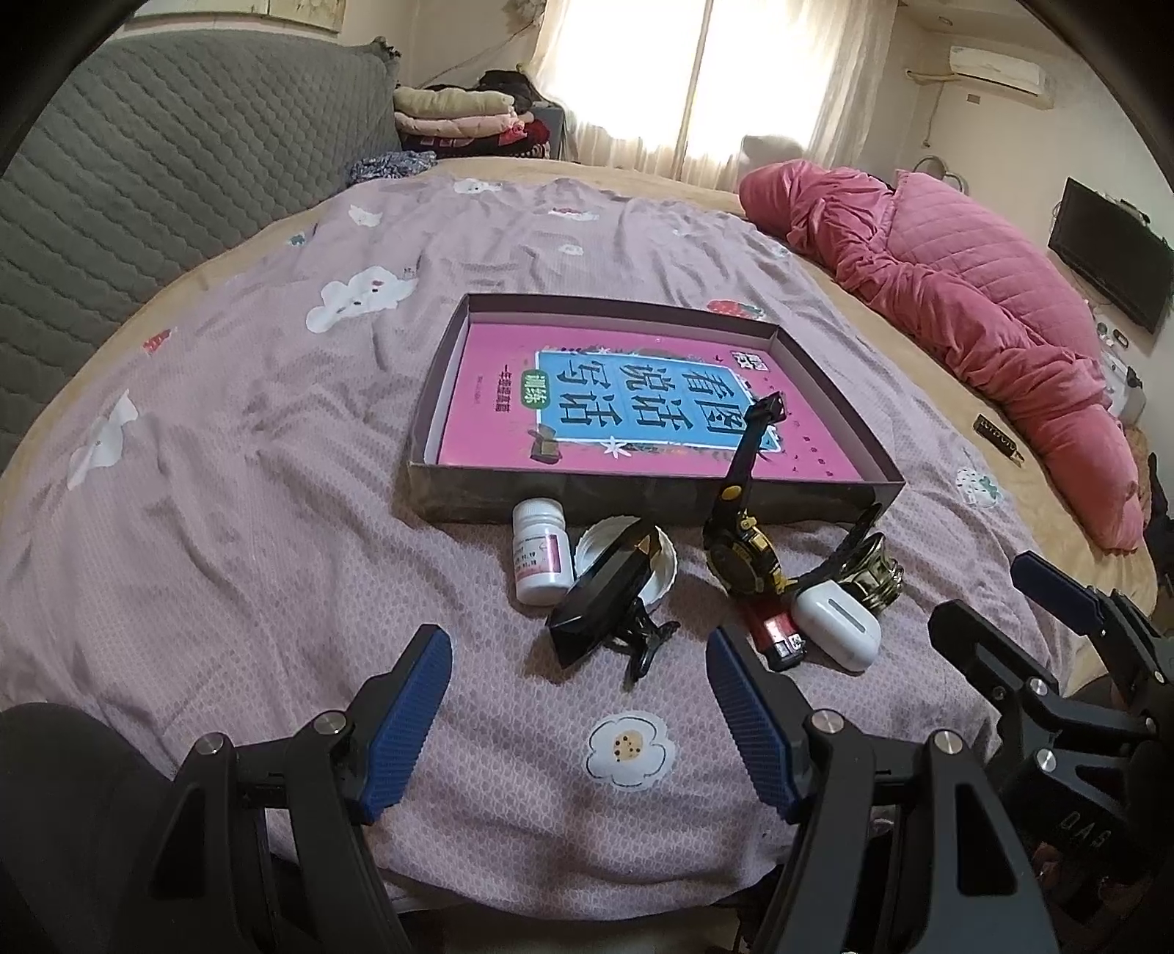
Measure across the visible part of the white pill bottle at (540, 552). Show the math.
Physical span: about 2.7 cm
Edges: (512, 555), (571, 550)
Span in pixels = sqrt((571 - 512)^2 + (555 - 550)^2) = 59 px
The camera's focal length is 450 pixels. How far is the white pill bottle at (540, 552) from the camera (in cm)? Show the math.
Depth = focal length * physical span / span in pixels = 450 * 2.7 / 59 = 20.6 cm
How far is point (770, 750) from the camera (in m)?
0.072
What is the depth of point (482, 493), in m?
0.215
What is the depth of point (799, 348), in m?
0.360
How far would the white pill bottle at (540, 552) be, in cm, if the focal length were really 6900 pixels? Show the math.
Depth = focal length * physical span / span in pixels = 6900 * 2.7 / 59 = 315.8 cm
